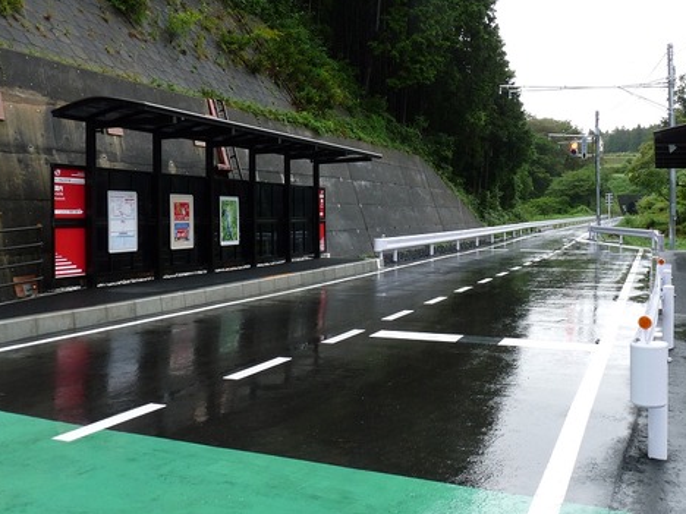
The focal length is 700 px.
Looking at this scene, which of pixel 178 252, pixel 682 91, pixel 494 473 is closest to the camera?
pixel 494 473

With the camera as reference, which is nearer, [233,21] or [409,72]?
[233,21]

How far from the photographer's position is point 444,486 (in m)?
4.55

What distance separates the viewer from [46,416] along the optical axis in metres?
6.37

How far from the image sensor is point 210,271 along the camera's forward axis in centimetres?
1747

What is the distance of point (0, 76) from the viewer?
14.4m

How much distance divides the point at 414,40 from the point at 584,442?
35706 mm

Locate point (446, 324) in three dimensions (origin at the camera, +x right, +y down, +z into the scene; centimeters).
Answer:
(163, 106, 1093)

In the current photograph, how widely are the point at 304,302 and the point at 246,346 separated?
15.1 feet

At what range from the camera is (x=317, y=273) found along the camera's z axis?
18.2m

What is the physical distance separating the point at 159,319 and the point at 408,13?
103 ft

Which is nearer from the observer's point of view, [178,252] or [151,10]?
[178,252]

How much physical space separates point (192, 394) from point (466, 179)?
4511 centimetres

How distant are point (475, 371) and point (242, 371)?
2618 millimetres

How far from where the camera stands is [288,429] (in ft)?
19.1

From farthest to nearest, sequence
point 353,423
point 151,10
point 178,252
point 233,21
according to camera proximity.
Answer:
point 233,21 → point 151,10 → point 178,252 → point 353,423

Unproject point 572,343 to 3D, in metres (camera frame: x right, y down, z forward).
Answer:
(3.08, 1.16, 9.20)

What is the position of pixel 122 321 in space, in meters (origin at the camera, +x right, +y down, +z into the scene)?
(-3.60, 1.05, 11.70)

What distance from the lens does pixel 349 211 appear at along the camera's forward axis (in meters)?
27.3

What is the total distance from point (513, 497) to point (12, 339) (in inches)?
320

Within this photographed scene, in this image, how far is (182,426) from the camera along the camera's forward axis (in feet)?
19.6

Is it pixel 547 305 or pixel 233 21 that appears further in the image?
pixel 233 21

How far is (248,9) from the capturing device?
32.0 meters
